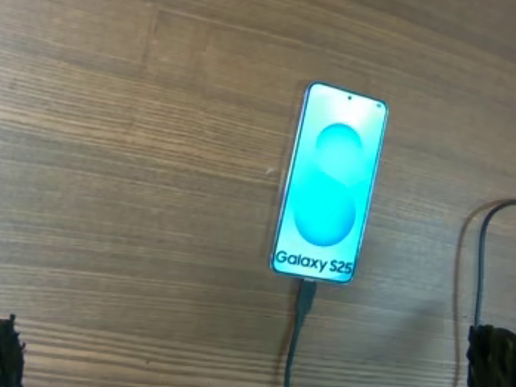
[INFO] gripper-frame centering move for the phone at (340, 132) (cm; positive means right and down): 6.6, 5.8
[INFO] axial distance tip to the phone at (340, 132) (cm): 27.6
